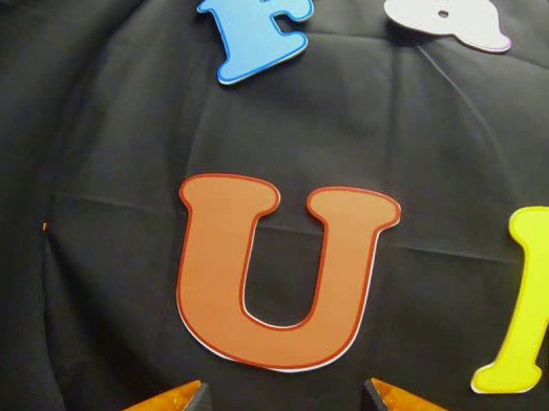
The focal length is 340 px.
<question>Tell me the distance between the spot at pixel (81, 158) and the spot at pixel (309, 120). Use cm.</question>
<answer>Estimated: 37.1 cm.</answer>
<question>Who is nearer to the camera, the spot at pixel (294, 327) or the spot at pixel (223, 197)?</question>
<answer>The spot at pixel (294, 327) is nearer the lens.</answer>
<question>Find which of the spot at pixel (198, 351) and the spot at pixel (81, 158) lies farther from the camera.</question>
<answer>The spot at pixel (81, 158) is farther.</answer>
